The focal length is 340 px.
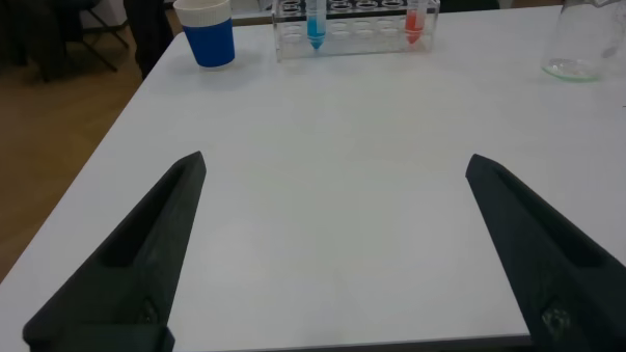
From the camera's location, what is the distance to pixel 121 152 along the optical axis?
368 millimetres

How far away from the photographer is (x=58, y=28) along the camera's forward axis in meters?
1.956

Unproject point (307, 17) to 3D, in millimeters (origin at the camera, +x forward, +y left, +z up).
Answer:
(484, 8, 230)

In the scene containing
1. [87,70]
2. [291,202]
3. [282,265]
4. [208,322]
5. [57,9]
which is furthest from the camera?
[87,70]

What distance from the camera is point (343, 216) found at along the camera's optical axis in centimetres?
28.7

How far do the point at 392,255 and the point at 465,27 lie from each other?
0.493 metres

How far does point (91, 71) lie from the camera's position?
7.283 feet

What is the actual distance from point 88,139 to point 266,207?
173.7cm

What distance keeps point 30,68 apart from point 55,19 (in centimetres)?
62.4

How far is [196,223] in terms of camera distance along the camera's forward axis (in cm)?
29.1

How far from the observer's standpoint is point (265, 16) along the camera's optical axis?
1.979 m

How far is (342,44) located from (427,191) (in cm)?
30.3

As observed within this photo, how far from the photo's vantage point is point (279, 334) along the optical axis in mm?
217

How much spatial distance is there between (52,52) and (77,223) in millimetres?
2302

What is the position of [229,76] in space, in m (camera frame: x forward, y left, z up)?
(0.488, 0.121, 0.146)

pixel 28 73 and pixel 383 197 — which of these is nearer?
pixel 383 197

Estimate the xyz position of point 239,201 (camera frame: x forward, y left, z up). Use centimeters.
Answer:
(30.5, 6.7, -2.4)

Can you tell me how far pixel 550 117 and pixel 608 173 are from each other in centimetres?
9.4

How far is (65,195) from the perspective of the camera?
1.056ft

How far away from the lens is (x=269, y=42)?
1.871 ft

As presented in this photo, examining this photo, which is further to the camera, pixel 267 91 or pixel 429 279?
pixel 267 91

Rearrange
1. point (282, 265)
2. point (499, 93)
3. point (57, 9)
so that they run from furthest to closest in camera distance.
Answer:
point (57, 9) → point (499, 93) → point (282, 265)

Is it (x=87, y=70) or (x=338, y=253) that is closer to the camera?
(x=338, y=253)
